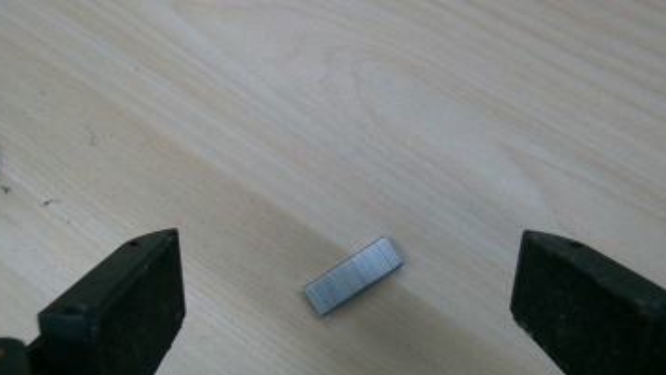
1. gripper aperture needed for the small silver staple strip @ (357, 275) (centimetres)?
1.2cm.
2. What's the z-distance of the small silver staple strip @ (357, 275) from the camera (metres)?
0.148m.
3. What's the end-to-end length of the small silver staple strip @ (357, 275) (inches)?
1.4in.
